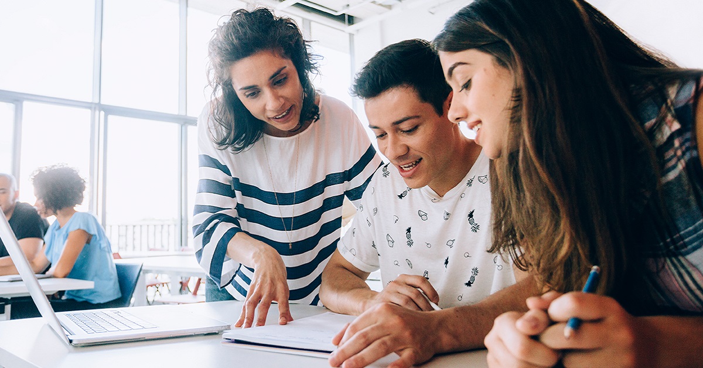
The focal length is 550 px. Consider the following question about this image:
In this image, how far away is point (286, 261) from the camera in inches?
64.0

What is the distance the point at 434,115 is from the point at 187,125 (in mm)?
4991

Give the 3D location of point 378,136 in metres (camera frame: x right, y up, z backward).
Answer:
(0.07, 0.13, -1.45)

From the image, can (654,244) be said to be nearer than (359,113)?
Yes

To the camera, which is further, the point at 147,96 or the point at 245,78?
the point at 147,96

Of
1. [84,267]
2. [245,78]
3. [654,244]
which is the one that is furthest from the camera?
[84,267]

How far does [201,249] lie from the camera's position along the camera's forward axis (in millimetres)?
1471

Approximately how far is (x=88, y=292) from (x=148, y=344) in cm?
239

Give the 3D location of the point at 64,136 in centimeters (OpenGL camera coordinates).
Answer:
(-270, 44, -518)

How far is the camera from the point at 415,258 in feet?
4.72

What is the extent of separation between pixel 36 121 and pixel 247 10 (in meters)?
4.30

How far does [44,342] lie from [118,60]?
504cm

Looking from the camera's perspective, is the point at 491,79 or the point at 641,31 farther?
the point at 641,31

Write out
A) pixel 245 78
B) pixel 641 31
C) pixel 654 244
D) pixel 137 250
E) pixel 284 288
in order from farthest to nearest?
1. pixel 137 250
2. pixel 641 31
3. pixel 245 78
4. pixel 284 288
5. pixel 654 244

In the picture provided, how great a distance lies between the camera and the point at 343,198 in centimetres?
168

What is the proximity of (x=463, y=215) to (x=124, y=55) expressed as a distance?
5.02 metres

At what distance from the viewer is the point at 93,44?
5.33 metres

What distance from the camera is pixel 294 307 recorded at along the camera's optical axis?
4.69 ft

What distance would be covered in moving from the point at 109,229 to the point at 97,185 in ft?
1.52

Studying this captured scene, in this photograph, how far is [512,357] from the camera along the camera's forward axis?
1.98 feet

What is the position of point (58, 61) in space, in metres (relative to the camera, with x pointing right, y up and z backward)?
(-2.74, 1.15, -5.16)

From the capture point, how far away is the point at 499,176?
105cm

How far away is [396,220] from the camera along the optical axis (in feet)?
4.89
